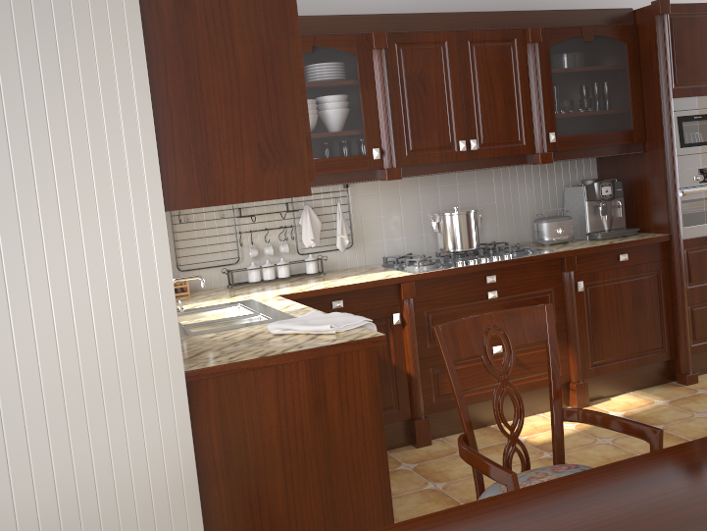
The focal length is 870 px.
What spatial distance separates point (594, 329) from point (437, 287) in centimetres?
94

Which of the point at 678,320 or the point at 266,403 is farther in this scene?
the point at 678,320

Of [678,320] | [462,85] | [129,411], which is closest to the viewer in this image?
[129,411]

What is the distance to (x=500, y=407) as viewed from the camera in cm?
207

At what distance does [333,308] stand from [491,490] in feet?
6.59

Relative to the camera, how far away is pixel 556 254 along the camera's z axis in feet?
14.0

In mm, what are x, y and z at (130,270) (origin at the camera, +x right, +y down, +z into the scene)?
(-566, 12, 2248)

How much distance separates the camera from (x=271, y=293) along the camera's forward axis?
3.85 metres

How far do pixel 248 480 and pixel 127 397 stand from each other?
49cm

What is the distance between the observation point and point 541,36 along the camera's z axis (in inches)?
171

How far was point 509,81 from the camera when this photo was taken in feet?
14.1

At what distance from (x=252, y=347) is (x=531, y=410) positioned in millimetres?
2126

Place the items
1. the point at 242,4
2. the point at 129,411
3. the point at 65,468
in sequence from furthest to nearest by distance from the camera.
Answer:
the point at 242,4 > the point at 129,411 > the point at 65,468

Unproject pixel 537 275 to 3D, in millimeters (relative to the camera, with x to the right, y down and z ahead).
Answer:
(919, 49, 4281)

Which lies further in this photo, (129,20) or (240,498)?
(240,498)

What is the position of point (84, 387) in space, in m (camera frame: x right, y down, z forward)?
(-0.64, 0.29, 2.14)

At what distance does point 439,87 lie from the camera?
13.6 feet

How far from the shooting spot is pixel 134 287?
2257 millimetres

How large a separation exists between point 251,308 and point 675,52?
2.70m

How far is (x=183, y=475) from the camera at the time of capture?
2.38 m

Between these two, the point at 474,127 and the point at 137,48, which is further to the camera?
the point at 474,127

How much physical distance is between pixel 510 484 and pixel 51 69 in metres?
1.41

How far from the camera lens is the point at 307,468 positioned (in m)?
2.59
